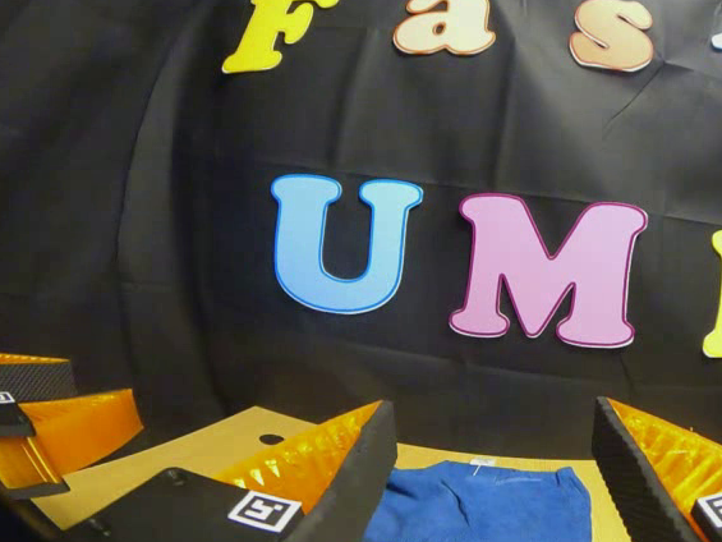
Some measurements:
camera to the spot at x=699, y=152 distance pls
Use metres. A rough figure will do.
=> 0.57
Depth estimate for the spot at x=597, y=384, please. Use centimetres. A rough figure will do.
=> 65
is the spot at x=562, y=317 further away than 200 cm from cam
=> no
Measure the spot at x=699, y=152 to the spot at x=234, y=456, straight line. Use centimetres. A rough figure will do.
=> 115
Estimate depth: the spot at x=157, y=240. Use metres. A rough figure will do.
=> 0.84
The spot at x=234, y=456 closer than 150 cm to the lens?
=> yes
